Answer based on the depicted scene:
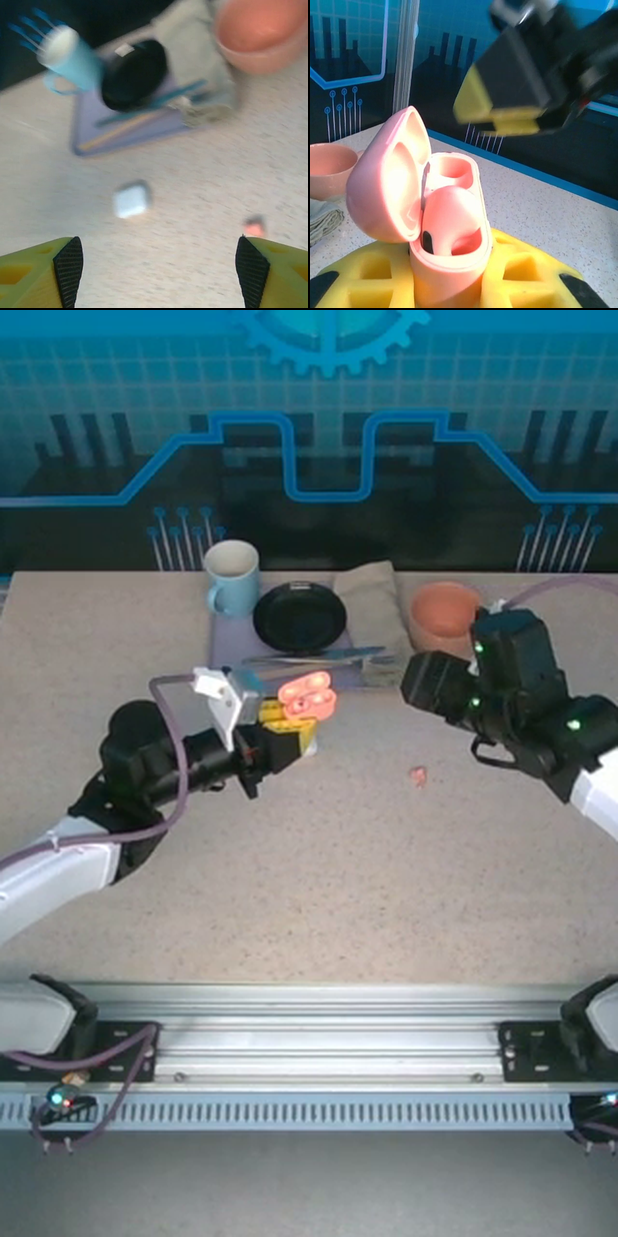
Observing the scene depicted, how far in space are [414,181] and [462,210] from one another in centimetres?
1.7

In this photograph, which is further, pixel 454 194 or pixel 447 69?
pixel 447 69

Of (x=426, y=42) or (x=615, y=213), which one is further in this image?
(x=426, y=42)

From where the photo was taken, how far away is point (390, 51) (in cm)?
72.9

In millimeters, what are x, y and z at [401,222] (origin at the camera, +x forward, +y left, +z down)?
(62, 16, 18)

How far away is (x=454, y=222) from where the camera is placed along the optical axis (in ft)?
0.228

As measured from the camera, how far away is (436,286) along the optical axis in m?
0.065

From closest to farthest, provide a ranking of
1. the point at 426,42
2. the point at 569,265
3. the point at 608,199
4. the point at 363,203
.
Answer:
the point at 363,203 < the point at 569,265 < the point at 608,199 < the point at 426,42

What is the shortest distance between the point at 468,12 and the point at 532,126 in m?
0.557

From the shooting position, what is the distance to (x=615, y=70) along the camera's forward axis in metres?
0.181

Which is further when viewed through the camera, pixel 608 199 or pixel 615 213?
pixel 608 199

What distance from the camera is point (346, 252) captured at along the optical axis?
363 mm

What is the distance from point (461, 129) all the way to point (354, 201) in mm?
746

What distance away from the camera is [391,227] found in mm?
60

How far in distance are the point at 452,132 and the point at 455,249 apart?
753 mm

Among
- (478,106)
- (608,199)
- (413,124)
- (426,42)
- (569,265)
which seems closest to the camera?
(413,124)

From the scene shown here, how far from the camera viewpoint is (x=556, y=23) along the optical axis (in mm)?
167

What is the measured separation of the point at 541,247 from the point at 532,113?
0.375 meters

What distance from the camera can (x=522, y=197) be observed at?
0.592 meters

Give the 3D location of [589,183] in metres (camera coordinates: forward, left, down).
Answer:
(0.700, -0.339, 0.079)

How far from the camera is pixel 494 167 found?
2.263 ft

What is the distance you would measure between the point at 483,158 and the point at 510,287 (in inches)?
25.97

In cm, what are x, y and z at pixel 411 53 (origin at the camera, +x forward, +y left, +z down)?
(76.0, 16.4, -31.1)
